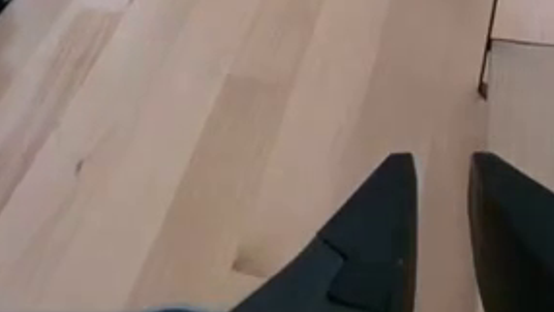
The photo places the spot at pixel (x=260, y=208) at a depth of 350 millimeters.
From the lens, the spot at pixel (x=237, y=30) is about 442 millimeters away.
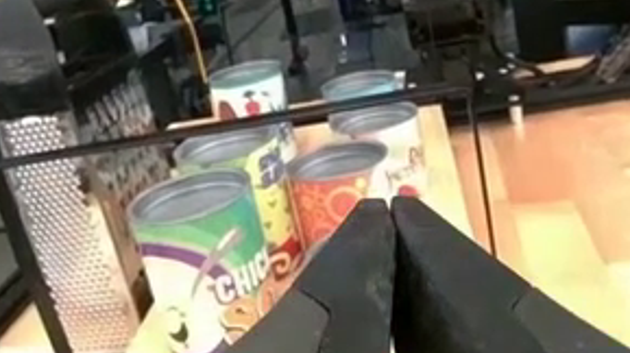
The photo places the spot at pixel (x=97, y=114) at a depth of 436 millimeters.
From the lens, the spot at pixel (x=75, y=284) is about 451 millimeters away.
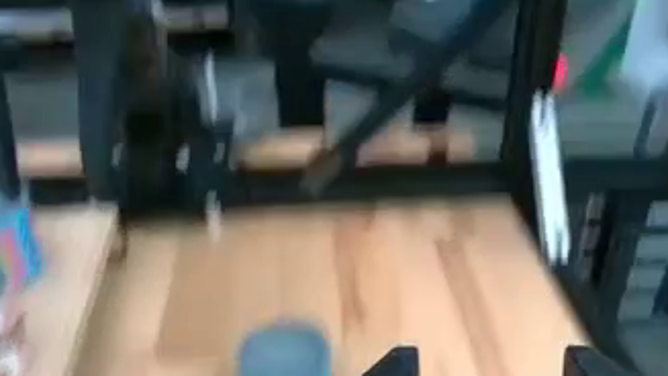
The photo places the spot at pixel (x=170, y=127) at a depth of 622 millimeters.
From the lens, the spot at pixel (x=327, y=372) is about 447 millimeters away.
